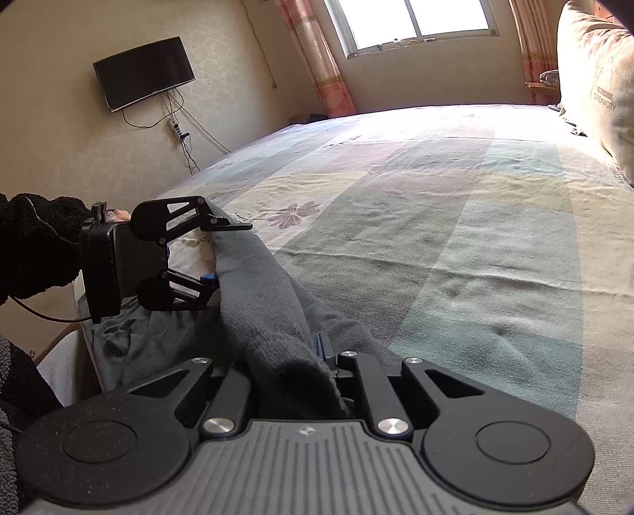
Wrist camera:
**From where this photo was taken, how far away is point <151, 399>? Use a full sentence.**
The distance between the lens and point <151, 399> is 2.4in.

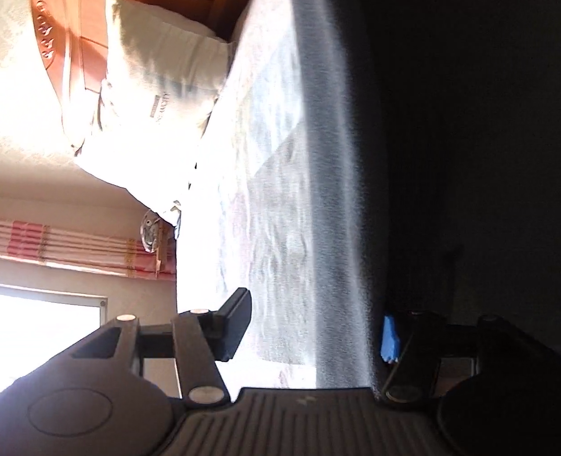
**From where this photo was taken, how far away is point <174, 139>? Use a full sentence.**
The distance between the lens and point <174, 139> is 33.4in.

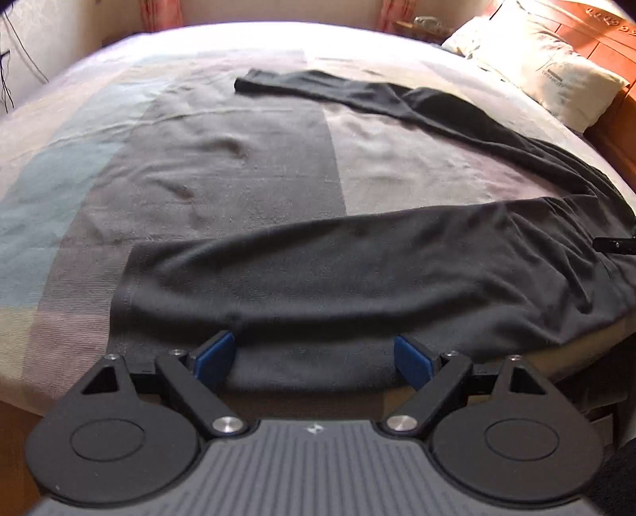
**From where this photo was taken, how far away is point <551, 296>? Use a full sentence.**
The distance between the lens and point <551, 296> is 7.6in.

